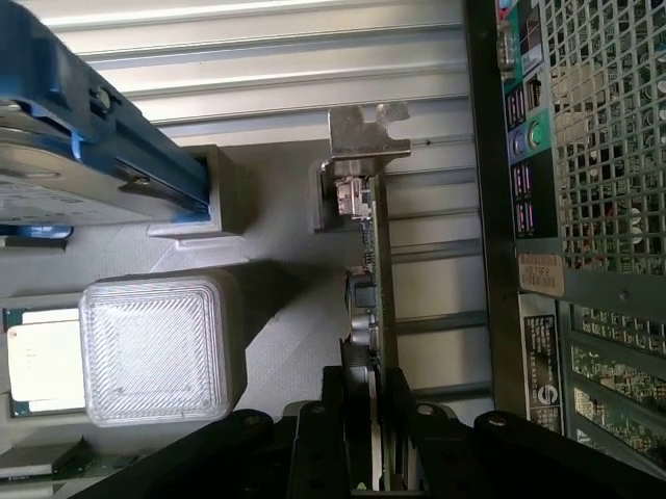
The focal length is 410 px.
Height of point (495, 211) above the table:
1.6cm.
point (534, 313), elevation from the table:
1.5cm.
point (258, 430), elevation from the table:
12.5cm.
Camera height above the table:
22.2cm.
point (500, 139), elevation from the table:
1.8cm.
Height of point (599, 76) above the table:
8.7cm.
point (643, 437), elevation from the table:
1.9cm.
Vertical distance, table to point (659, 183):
10.8cm.
